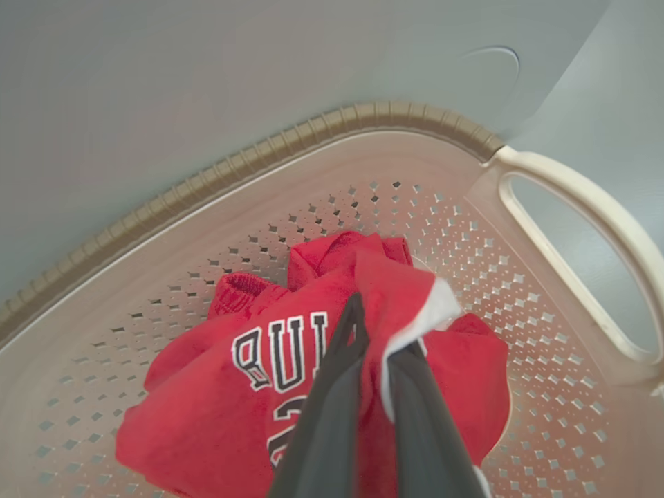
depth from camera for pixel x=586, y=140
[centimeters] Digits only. 29.0
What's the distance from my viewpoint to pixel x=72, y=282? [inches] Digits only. 5.4
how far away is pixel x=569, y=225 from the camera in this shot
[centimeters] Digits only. 26.4
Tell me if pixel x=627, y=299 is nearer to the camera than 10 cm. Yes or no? No.
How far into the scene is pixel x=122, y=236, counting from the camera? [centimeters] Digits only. 13.2
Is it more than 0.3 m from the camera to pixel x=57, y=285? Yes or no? No.
